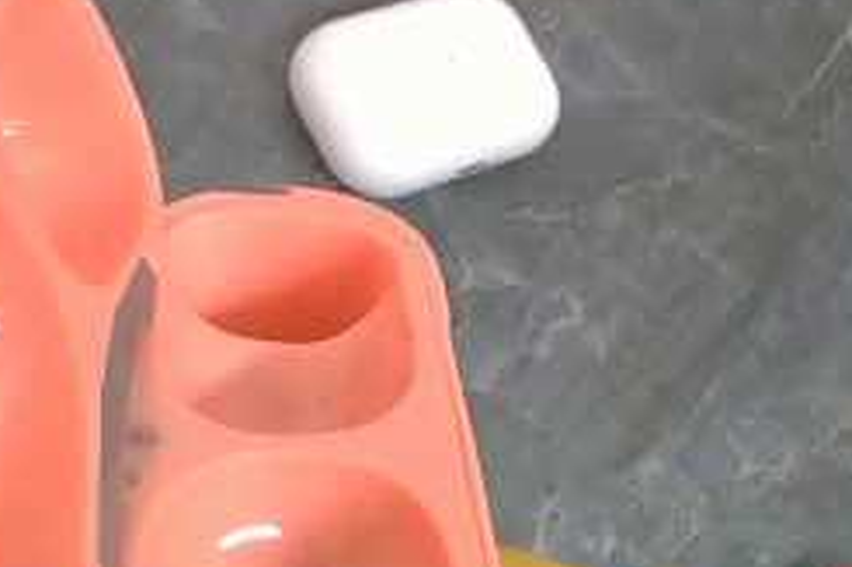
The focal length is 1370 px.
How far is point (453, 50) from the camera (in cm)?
31.2
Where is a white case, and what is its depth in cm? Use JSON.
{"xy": [426, 92], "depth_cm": 30.6}
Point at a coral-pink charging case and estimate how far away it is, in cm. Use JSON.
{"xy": [46, 499], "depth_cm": 6.5}
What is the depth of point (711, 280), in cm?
31.5
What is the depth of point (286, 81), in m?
0.327
